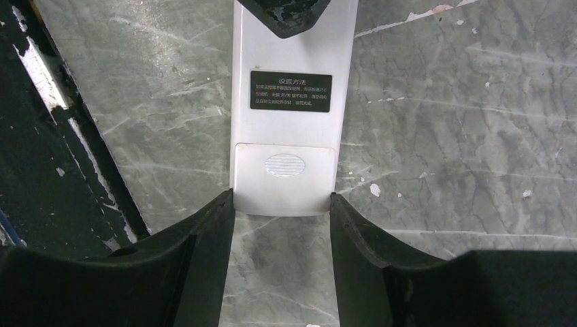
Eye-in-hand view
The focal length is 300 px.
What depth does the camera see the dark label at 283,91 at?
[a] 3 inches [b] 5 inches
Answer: [b] 5 inches
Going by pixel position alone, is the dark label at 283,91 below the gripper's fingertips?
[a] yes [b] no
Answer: [b] no
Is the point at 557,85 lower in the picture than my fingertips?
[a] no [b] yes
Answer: [a] no
